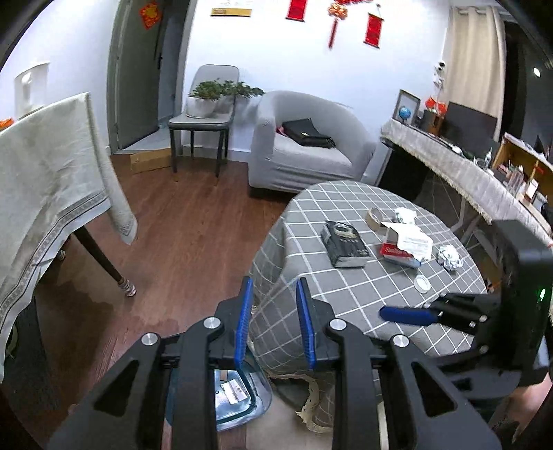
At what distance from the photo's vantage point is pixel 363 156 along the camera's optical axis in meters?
1.106

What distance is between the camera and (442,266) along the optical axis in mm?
320

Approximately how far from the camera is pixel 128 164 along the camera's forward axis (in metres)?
1.492

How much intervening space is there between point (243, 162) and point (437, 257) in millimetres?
1670

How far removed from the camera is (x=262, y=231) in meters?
1.123

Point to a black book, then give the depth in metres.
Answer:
[343, 244], 0.280 metres

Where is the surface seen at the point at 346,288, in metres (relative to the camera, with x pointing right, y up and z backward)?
(0.091, -0.075, -0.252)

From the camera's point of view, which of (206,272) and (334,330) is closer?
(334,330)

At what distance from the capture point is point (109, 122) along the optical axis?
1437mm

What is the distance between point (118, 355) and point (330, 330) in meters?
0.794

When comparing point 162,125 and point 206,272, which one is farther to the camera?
point 162,125

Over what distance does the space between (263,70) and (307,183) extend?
98.4cm

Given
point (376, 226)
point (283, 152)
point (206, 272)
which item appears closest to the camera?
point (376, 226)

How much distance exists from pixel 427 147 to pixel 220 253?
140.0cm

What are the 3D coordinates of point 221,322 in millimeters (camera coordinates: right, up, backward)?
(-23, -40, -84)

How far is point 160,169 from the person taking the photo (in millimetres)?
1476

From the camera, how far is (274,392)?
0.529 m

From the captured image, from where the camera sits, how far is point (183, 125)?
1119 mm
